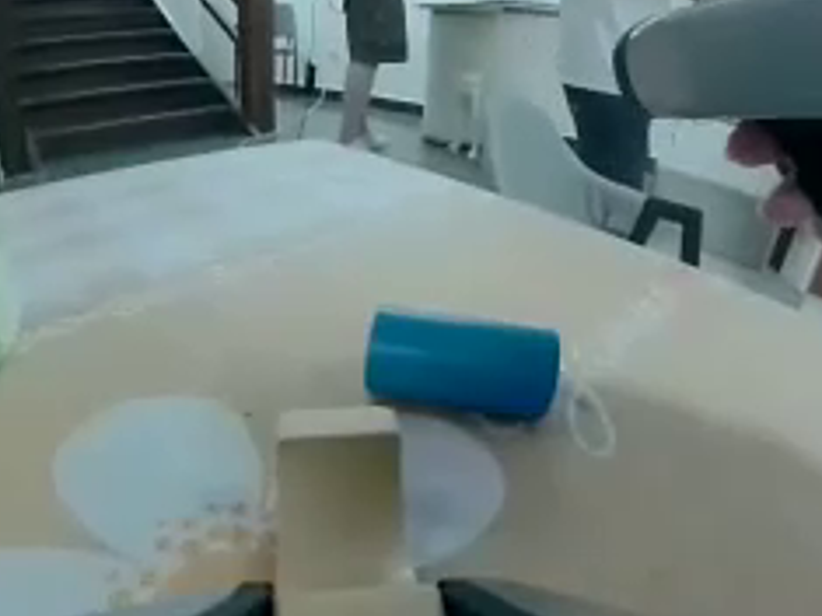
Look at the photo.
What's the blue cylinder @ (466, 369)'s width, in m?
0.032 metres.

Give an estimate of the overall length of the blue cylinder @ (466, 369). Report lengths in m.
0.063 metres.

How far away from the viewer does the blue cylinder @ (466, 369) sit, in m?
0.163 metres.

